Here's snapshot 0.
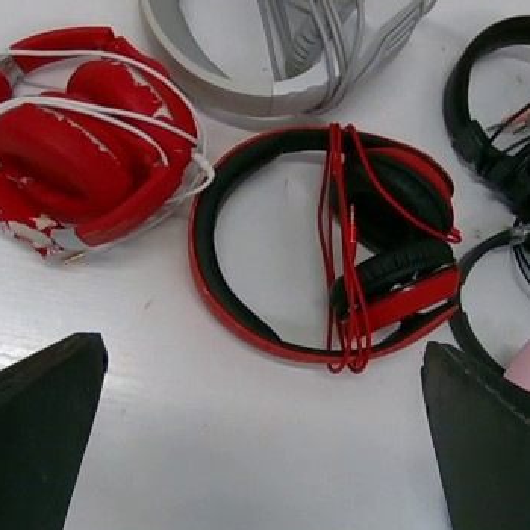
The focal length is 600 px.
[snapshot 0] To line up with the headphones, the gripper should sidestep left.
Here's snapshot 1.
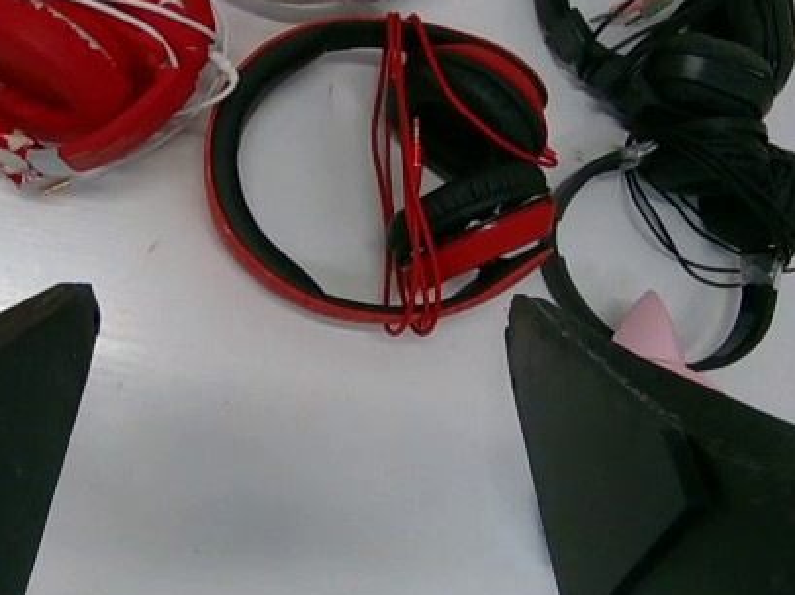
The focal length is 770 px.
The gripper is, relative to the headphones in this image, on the right.
